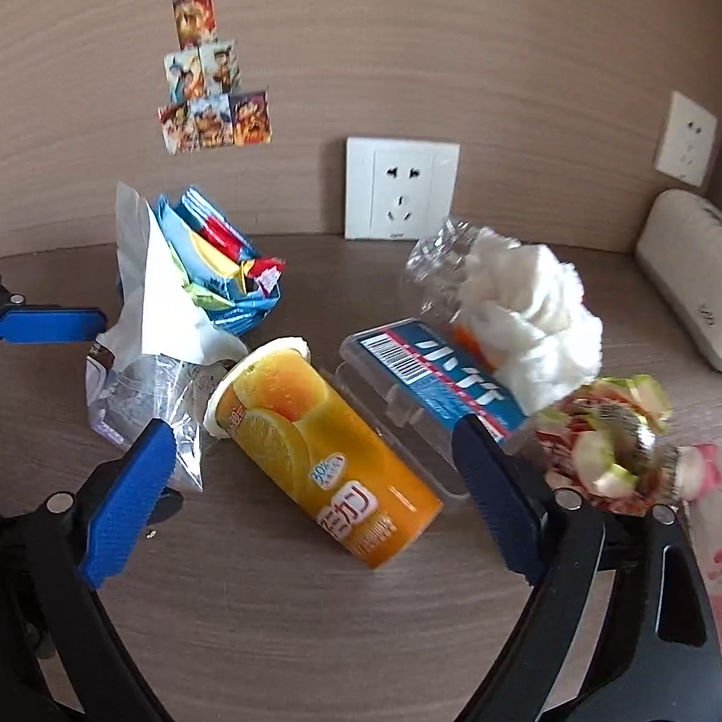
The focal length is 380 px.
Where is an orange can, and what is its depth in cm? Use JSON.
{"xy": [315, 449], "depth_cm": 12.5}
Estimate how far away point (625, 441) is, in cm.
10.2
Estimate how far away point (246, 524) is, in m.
0.144
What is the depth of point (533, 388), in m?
0.140
